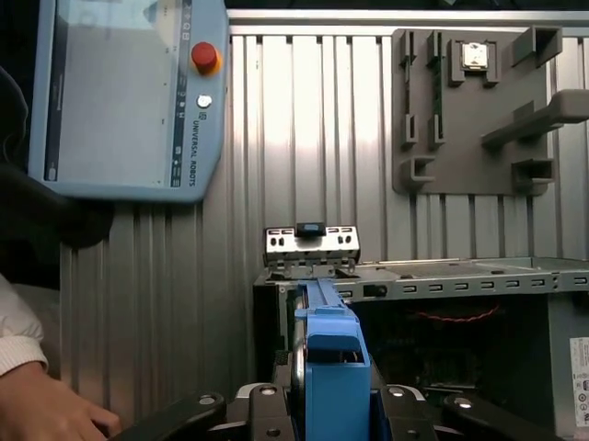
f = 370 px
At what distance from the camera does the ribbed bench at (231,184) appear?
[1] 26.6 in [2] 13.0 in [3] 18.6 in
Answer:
3
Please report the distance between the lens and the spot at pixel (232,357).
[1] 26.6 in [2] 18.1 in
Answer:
2
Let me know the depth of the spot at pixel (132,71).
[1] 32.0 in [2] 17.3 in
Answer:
2
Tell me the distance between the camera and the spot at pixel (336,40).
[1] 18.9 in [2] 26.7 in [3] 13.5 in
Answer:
1
